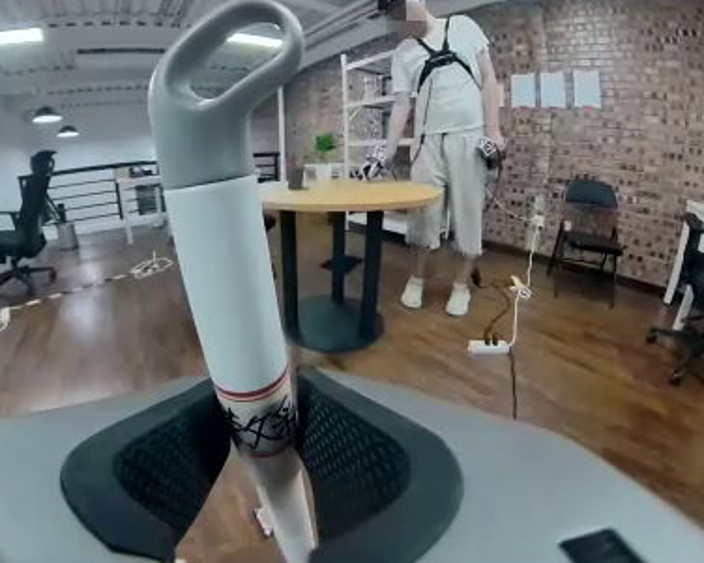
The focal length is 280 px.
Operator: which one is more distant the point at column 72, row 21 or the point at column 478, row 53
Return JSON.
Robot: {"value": "point at column 72, row 21"}
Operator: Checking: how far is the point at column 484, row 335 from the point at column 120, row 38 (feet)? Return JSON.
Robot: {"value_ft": 25.4}
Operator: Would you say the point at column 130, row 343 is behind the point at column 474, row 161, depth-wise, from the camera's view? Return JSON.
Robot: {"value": false}
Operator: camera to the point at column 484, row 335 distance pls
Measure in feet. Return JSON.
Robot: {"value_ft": 7.7}
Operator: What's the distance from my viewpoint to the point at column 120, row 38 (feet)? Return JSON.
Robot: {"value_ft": 10.2}
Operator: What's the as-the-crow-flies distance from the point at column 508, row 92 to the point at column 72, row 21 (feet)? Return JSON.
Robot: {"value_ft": 24.8}
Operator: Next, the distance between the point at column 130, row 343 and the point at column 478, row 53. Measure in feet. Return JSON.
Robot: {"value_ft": 11.4}
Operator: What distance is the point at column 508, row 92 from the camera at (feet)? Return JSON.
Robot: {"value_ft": 10.6}
